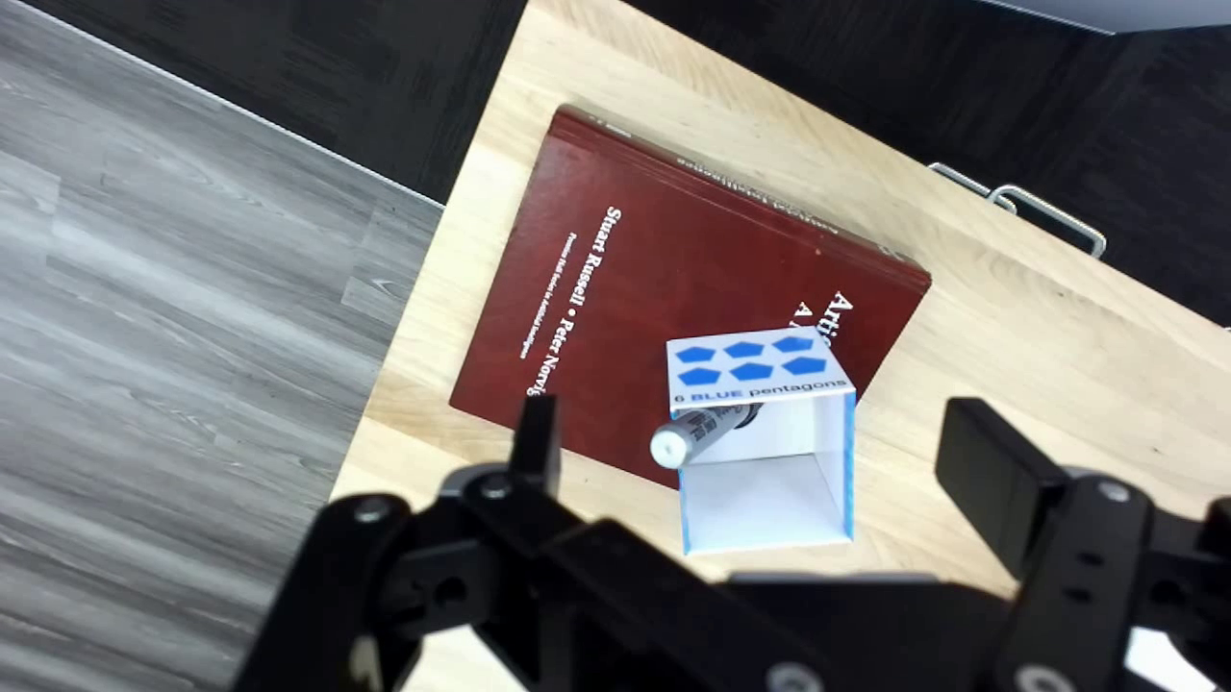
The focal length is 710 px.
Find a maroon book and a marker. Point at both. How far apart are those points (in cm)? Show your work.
Maroon book: at (656, 253), depth: about 41.6 cm
Marker: at (694, 431), depth: about 32.6 cm
Difference across the image: about 9.5 cm
Depth difference = 41.6 - 32.6 = 9.0 cm
Straight-line distance = sqrt(difference across the image^2 + depth difference^2) = sqrt(9.5^2 + 9.0^2) = 13.1 cm
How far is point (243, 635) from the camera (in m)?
1.719
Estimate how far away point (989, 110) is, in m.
1.237
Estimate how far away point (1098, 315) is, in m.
0.462
